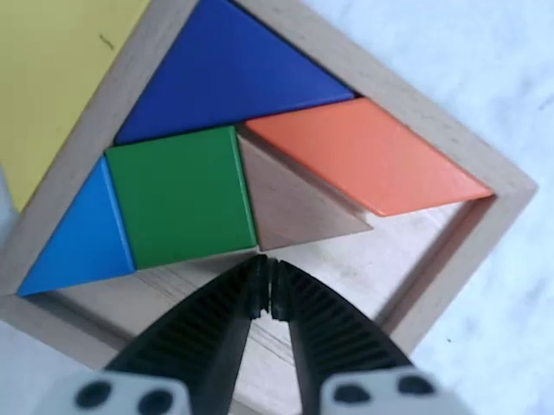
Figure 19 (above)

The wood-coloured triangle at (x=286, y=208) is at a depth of 11.3cm.
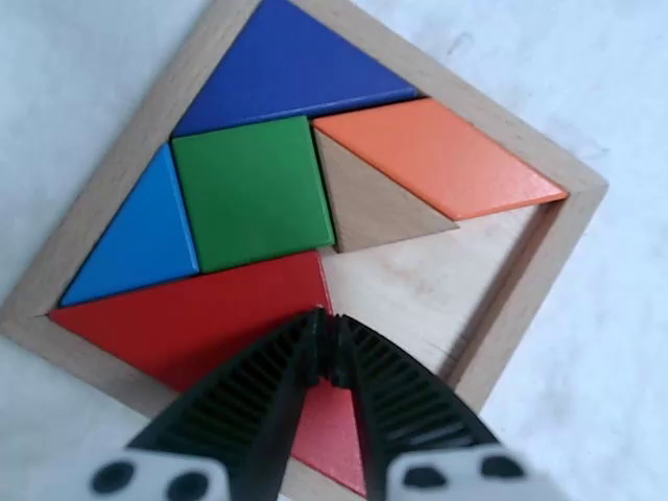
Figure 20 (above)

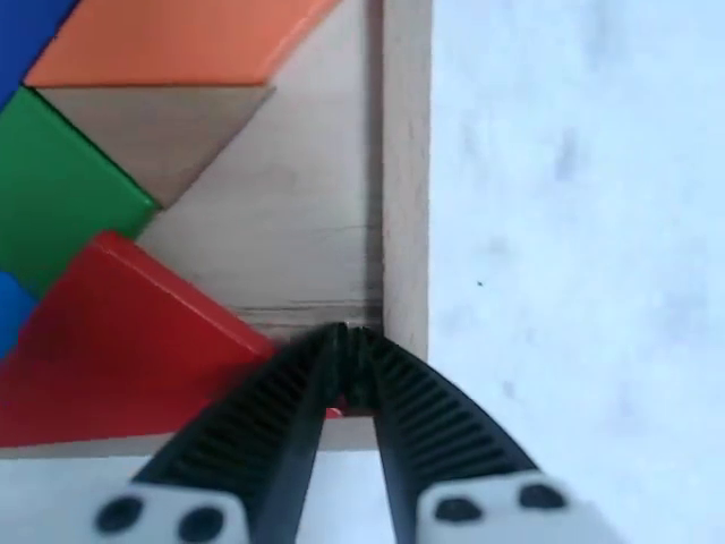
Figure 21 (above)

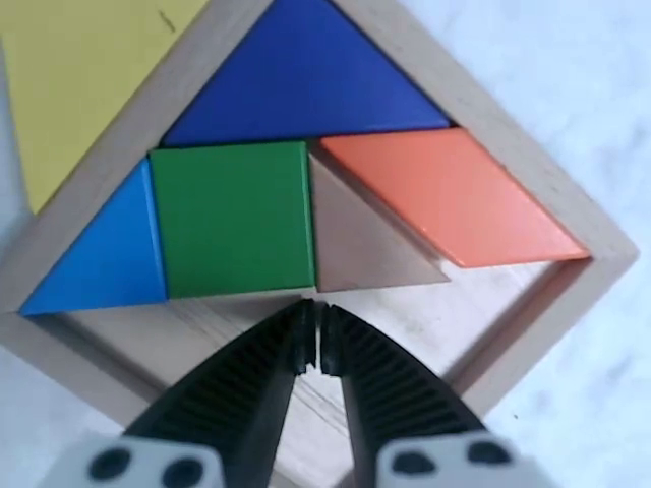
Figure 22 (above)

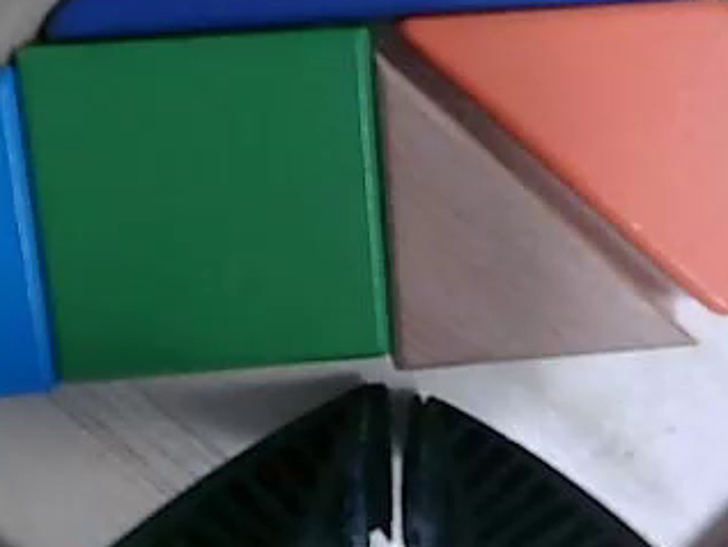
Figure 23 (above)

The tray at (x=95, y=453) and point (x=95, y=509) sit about 0.7cm from each other.
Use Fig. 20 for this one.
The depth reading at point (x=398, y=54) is 14.2cm.
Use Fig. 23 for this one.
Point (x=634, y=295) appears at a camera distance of 11.4cm.
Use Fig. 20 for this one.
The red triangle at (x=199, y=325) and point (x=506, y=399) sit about 10.0cm from each other.
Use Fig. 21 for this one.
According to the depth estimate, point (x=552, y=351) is 12.8cm from the camera.
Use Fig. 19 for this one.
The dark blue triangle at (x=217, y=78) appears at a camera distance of 10.7cm.
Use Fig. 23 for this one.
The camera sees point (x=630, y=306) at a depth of 11.4cm.
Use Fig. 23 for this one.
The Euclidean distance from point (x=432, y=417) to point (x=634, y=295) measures 2.7cm.
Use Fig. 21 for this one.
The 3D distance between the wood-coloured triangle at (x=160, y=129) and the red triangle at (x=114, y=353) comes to 5.5cm.
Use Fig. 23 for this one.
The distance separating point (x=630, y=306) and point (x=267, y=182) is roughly 4.2cm.
